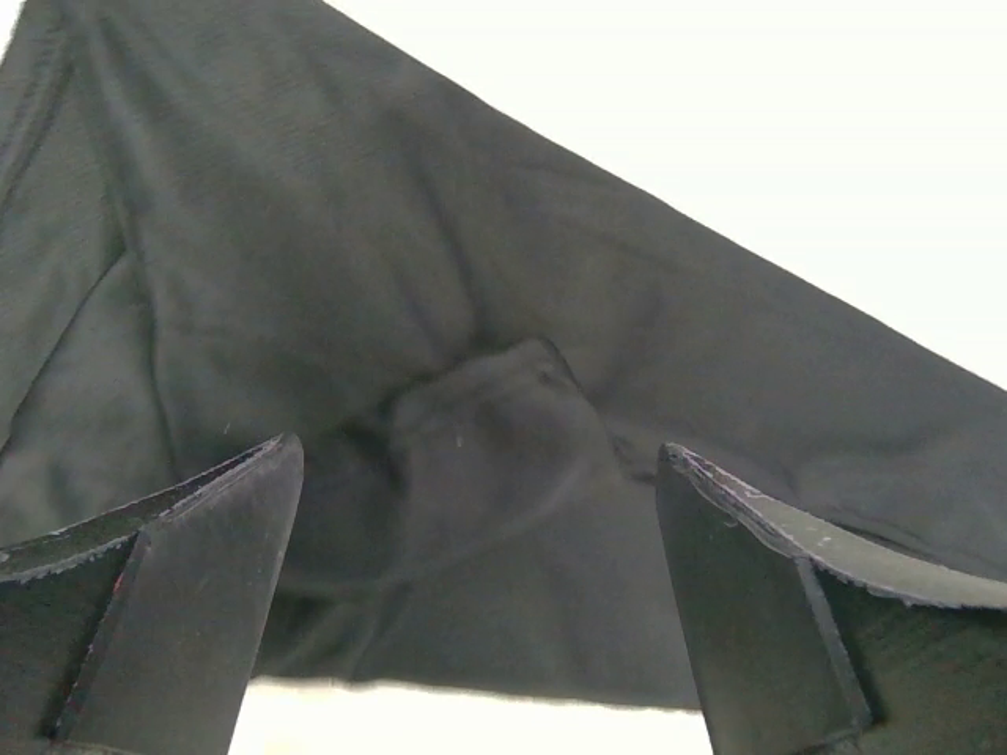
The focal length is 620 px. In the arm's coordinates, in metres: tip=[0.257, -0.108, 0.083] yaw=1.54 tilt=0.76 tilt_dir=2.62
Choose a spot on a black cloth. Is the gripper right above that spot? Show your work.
Black cloth: at (472, 394)
Where the gripper would land: (400, 387)
Error right in the picture: about 0.027 m
Error up in the picture: about -0.005 m
Picture right, in the arm's axes = (cos(yaw), sin(yaw)) = (cos(1.54), sin(1.54)) = (0.031, 1.000)
Picture up, in the arm's axes = (-sin(yaw), cos(yaw)) = (-1.000, 0.031)
Move = error right * picture right + error up * picture up = 0.027 * (0.031, 1.000) + (-0.005) * (-1.000, 0.031) = (0.006, 0.027) m
Goal = tip + move = (0.257, -0.108) + (0.006, 0.027) = (0.263, -0.081) m
Length of the move = sqrt(0.006^2 + 0.027^2) = 0.028 m
Lined up (within 0.02 m)? 0.028 >= 0.02, so no
